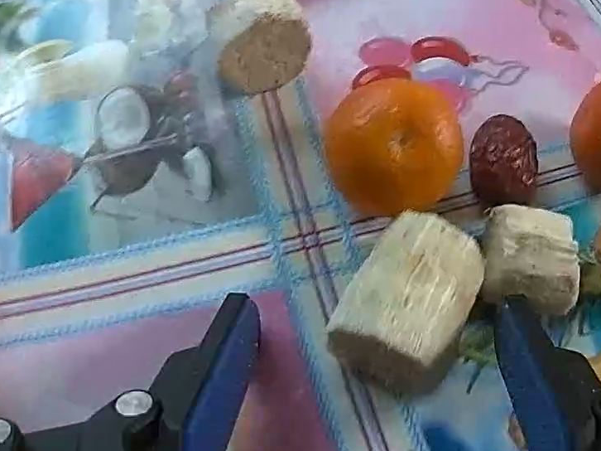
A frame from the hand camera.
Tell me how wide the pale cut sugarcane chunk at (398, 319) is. 2.5 centimetres
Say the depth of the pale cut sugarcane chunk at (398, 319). 10.0 centimetres
